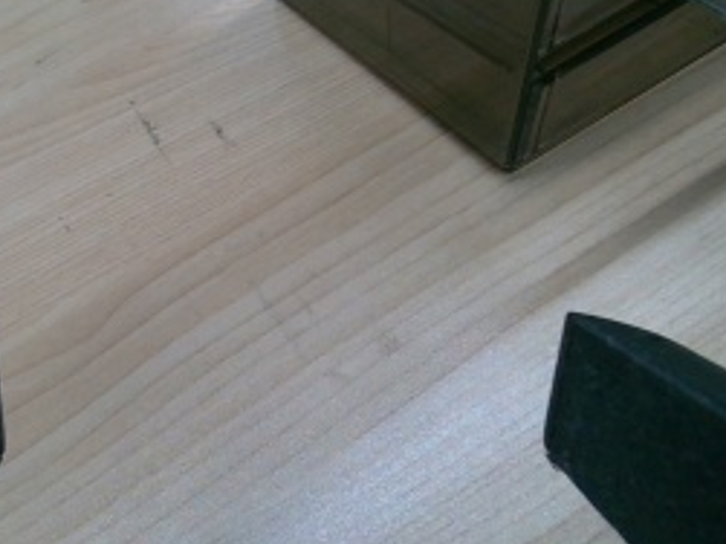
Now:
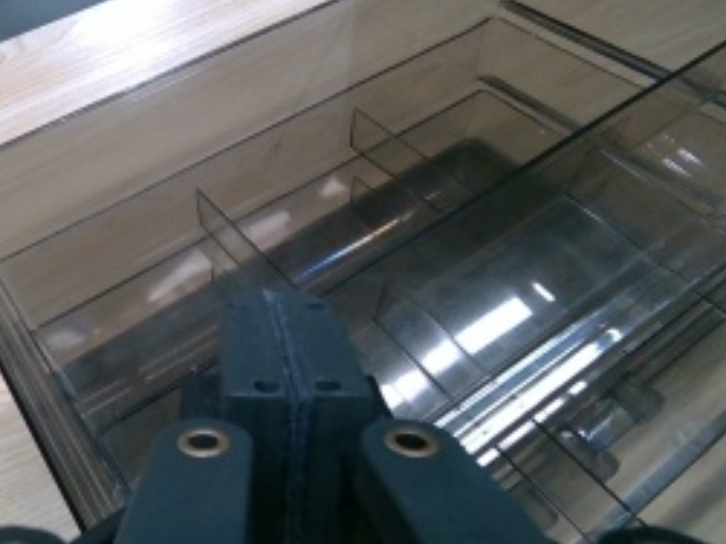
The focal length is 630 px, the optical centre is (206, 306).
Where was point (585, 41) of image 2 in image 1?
out of view
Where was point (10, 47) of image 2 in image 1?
out of view
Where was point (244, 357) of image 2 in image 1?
out of view
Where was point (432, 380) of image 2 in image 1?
out of view
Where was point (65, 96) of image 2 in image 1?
out of view
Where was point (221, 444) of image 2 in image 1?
on the gripper
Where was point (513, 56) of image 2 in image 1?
out of view
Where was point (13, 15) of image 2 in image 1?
out of view
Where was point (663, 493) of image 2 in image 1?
out of view
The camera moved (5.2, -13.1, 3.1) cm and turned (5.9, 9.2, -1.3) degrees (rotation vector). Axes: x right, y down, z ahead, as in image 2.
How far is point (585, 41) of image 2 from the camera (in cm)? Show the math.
Match in image 1: out of view, so can't triangulate
Estimated depth: about 22.1 cm
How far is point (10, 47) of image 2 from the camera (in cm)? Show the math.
Match in image 1: out of view, so can't triangulate
Estimated depth: about 38.7 cm
